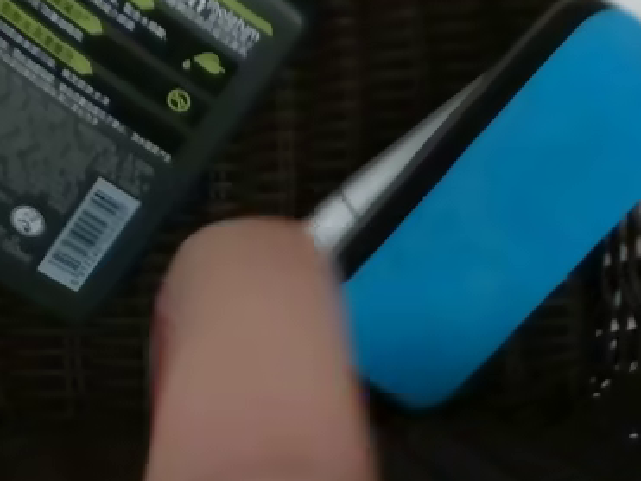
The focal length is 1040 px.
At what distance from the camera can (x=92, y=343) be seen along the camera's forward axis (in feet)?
0.91

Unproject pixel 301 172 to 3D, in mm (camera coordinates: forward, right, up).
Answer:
(297, -5, 19)

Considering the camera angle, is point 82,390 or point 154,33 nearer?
point 154,33

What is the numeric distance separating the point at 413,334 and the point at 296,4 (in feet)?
0.36

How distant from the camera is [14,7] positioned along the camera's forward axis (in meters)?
0.20

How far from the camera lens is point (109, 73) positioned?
21.0 cm

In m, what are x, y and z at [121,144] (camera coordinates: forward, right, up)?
(0.218, -0.041, 0.020)

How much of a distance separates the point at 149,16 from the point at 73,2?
1.5cm

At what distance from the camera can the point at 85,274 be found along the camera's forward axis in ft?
0.77

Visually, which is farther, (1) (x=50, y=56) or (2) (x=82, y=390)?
(2) (x=82, y=390)

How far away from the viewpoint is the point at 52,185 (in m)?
0.23

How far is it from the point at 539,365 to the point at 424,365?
4.3 centimetres

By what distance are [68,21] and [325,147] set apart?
0.11m

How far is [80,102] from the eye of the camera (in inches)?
8.41

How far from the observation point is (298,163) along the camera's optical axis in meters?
0.30

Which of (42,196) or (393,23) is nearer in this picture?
(42,196)

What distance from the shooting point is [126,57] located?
8.19 inches
